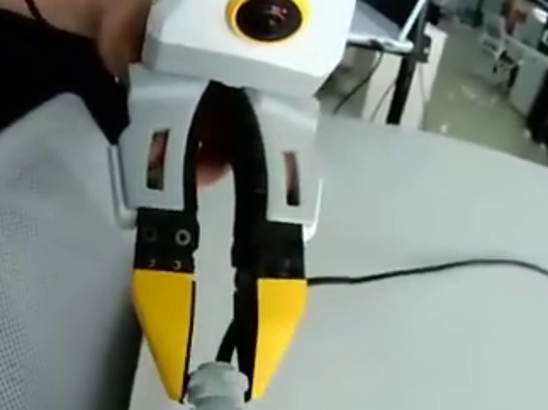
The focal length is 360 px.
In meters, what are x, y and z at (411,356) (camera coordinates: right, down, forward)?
(0.129, 0.129, 0.286)

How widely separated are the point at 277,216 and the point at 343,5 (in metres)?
0.084

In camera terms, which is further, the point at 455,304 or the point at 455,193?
the point at 455,193

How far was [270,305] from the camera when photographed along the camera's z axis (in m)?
0.129

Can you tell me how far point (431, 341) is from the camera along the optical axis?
301 millimetres

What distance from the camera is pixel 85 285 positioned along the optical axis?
26.0 cm

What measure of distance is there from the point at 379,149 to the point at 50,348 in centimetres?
49.7

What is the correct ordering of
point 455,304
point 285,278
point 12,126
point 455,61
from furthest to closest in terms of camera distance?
point 455,61 → point 455,304 → point 12,126 → point 285,278

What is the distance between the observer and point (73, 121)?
0.866 feet

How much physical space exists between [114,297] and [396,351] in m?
0.255

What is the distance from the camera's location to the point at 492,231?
442 millimetres

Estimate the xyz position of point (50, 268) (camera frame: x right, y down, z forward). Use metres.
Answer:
(-0.169, 0.046, 0.231)

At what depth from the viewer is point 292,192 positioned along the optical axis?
0.483 feet

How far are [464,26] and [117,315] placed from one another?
5.685 meters

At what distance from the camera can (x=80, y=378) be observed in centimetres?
21.9

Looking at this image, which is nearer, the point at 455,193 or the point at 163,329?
the point at 163,329

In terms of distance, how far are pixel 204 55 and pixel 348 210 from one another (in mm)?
321

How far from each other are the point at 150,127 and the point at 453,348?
0.324 metres

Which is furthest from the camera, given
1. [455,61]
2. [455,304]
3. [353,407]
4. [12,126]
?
[455,61]

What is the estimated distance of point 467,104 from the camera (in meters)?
2.986

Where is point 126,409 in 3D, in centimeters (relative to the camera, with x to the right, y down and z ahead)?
(-11.3, 16.4, 23.6)

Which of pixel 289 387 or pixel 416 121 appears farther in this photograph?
pixel 416 121

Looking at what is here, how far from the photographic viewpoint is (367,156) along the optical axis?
1.685ft
